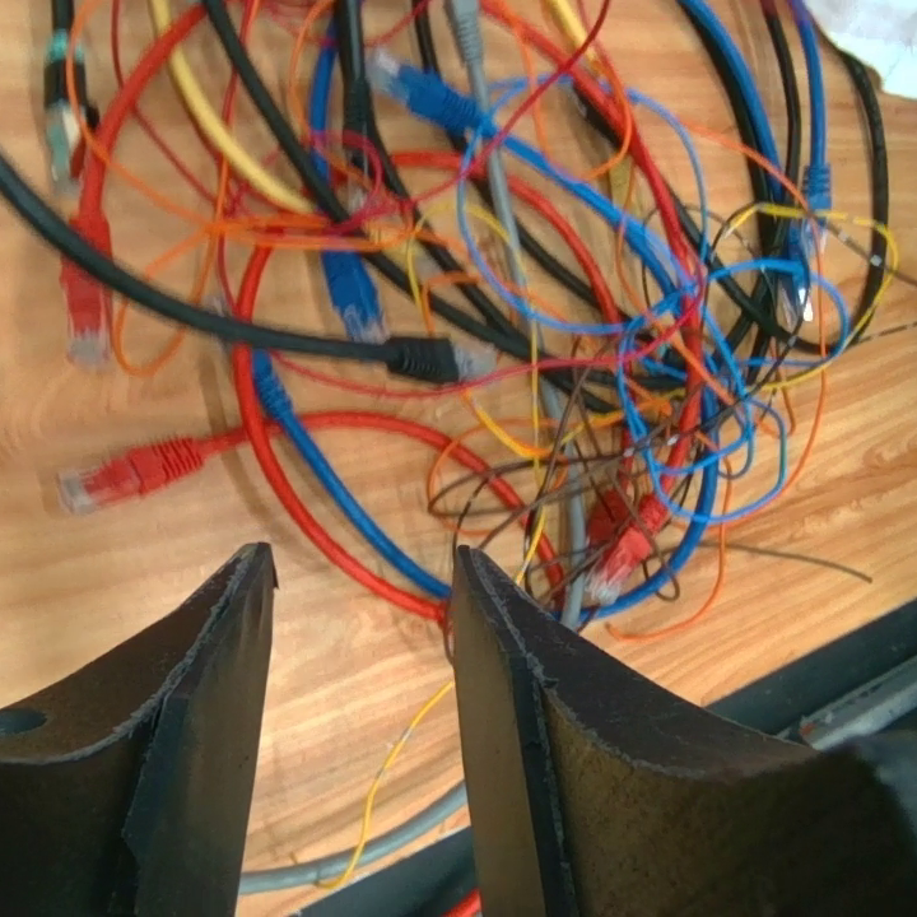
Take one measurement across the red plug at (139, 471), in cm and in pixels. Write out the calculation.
Physical size ~ 4.5 cm
Opposite edges: (60, 498), (207, 449)
Size in the image = sqrt((207 - 60)**2 + (498 - 449)**2) = 155 px
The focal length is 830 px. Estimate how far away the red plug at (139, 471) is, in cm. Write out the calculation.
Distance from the camera = focal length * physical size / size in the image = 830 * 4.5 / 155 = 24.1 cm
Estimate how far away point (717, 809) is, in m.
0.043
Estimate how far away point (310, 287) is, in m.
0.288
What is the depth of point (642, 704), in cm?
7.9
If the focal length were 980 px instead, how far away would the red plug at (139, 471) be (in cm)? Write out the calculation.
Distance from the camera = focal length * physical size / size in the image = 980 * 4.5 / 155 = 28.5 cm
